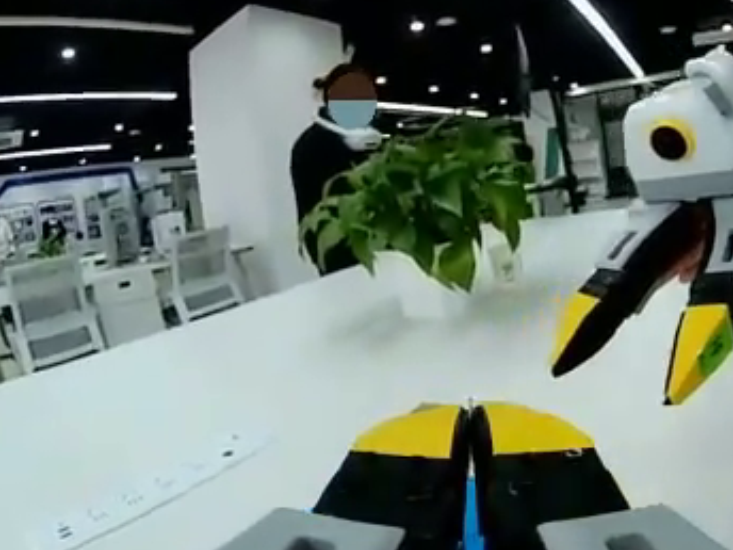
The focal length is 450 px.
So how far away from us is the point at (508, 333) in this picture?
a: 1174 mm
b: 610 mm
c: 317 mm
b
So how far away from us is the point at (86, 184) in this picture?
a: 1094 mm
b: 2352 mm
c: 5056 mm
c
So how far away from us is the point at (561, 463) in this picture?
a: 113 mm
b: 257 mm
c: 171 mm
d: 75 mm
d
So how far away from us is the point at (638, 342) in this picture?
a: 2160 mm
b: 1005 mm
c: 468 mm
c
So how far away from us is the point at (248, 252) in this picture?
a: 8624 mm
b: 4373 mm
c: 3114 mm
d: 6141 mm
c
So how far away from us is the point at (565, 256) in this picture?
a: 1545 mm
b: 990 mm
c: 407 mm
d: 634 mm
b
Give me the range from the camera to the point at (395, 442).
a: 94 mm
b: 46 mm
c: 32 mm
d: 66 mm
a
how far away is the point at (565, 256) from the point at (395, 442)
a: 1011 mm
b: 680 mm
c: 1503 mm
a
